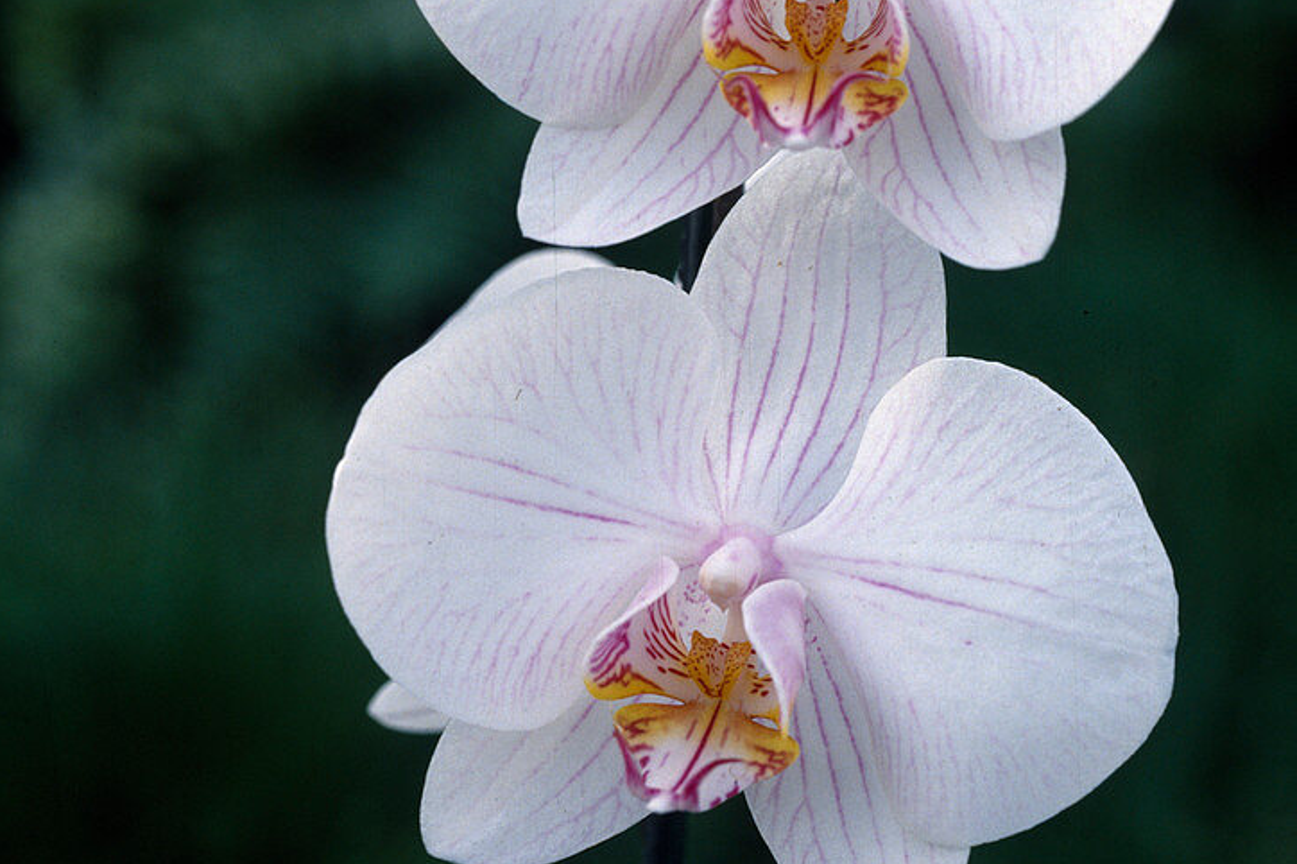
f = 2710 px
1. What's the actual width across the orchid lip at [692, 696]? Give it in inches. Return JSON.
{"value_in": 1.0}
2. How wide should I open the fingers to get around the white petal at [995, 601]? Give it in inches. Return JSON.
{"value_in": 2.1}
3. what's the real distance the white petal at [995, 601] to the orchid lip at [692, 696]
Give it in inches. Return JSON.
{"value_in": 1.4}
